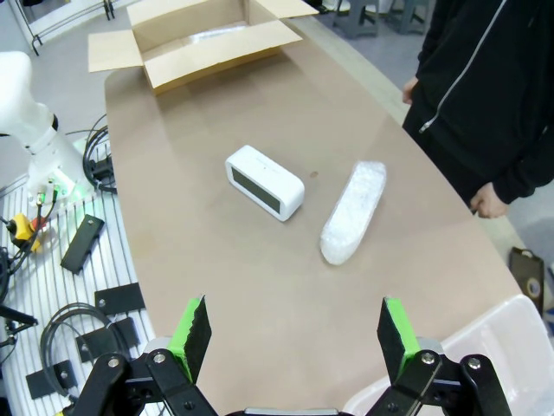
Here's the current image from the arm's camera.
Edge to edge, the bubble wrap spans 5.4 cm.
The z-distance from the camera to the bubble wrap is 43.2 cm.
